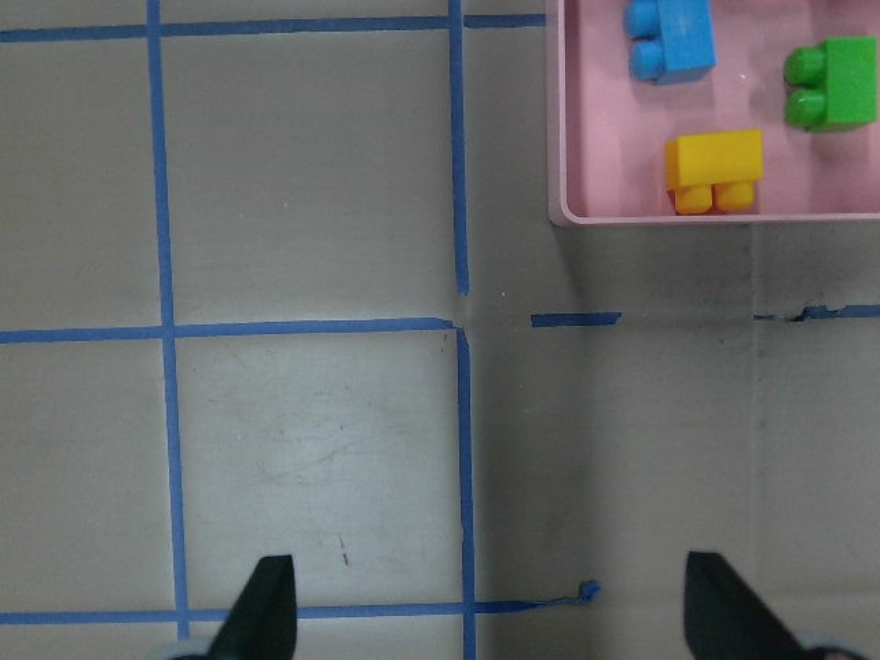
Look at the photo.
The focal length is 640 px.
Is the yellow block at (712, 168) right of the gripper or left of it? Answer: The yellow block at (712, 168)? right.
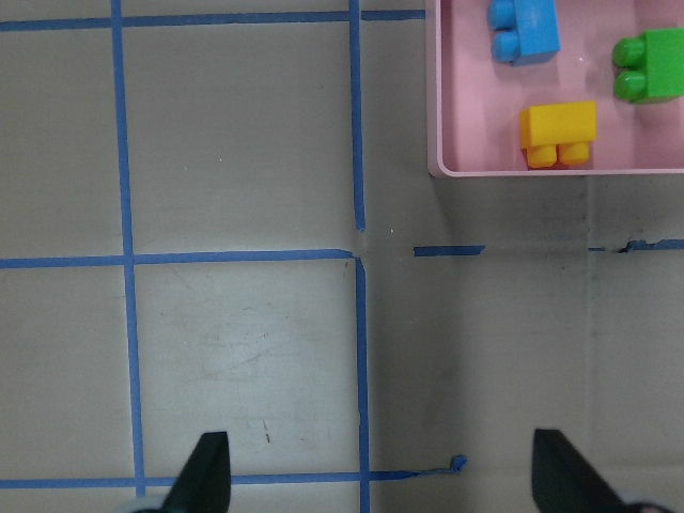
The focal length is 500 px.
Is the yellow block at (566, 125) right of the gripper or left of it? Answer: The yellow block at (566, 125)? right.
